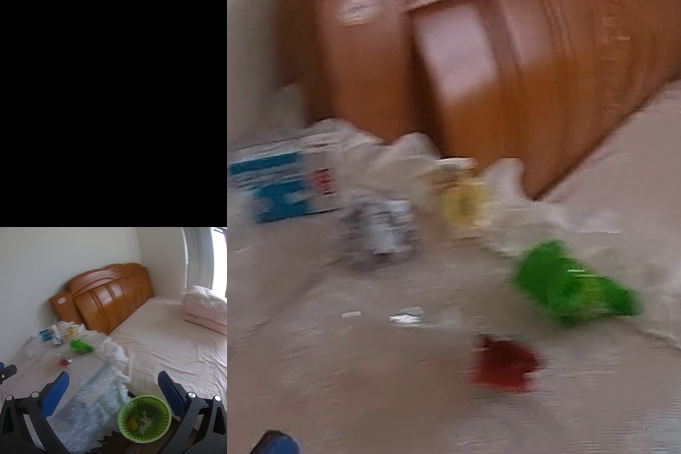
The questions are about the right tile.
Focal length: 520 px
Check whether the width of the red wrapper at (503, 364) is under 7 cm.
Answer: Yes
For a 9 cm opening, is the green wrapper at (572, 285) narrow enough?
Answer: Yes
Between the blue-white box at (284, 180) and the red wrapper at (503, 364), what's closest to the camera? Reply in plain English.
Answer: The red wrapper, I think.
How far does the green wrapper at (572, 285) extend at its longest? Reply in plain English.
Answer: Estimated 8.4 cm.
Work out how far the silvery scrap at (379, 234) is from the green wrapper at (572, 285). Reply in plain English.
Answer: ~15.2 cm
